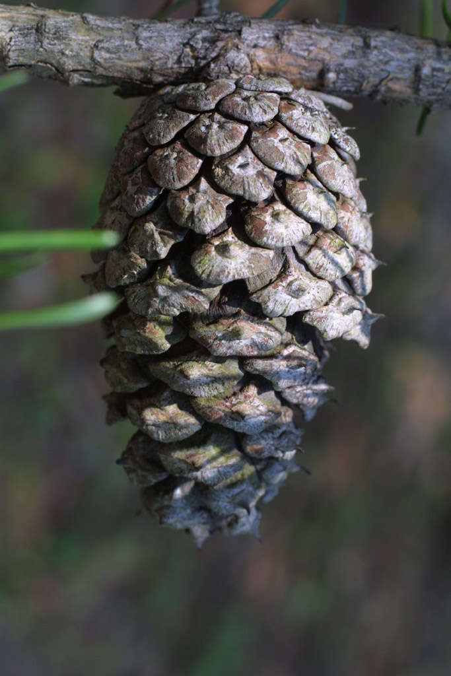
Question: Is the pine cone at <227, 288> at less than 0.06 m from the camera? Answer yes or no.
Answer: No.

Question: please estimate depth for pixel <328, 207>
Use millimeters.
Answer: 109 mm.

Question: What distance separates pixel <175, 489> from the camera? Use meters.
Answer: 0.118 m.

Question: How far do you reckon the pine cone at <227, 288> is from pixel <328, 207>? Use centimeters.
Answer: 1.5 cm.

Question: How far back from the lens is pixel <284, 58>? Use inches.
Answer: 4.6 in.

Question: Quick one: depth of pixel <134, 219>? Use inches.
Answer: 4.3 in.

